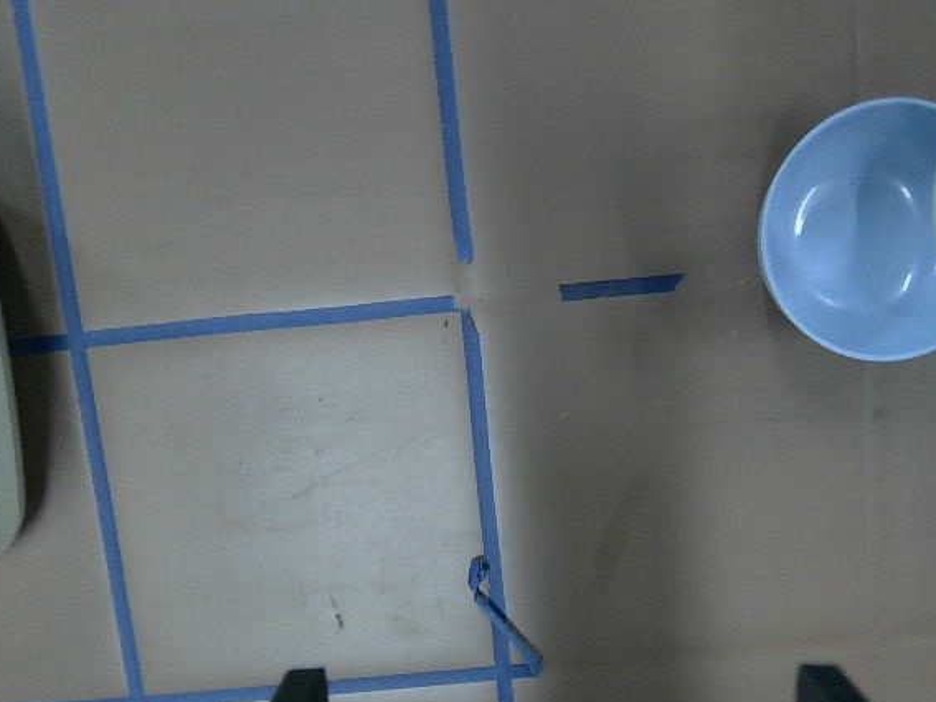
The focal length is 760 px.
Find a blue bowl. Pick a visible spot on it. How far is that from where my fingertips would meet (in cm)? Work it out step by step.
Where the fingertips would meet: pixel (566, 673), depth ~ 16.0 cm
Blue bowl: pixel (854, 271), depth ~ 44.7 cm
Forward = object depth - fingertip depth = 44.7 - 16.0 = 28.7 cm
Right of the fingertips ~ 18.9 cm
Down from the fingertips ~ -13.1 cm
Total distance = sqrt(forward**2 + right**2 + down**2) = sqrt(28.7**2 + 18.9**2 + (-13.1)**2) = 36.8 cm
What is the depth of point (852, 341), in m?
0.418
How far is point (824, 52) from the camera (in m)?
0.439
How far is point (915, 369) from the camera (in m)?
0.466
